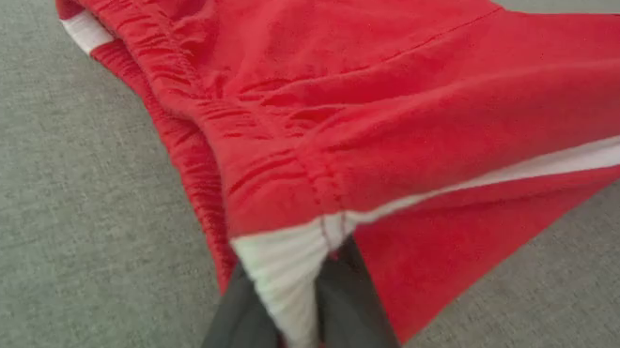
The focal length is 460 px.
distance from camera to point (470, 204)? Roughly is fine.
17 centimetres
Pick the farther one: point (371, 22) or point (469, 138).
Point (371, 22)
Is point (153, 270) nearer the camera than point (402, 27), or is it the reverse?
Point (153, 270)
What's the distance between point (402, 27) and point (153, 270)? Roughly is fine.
16 centimetres
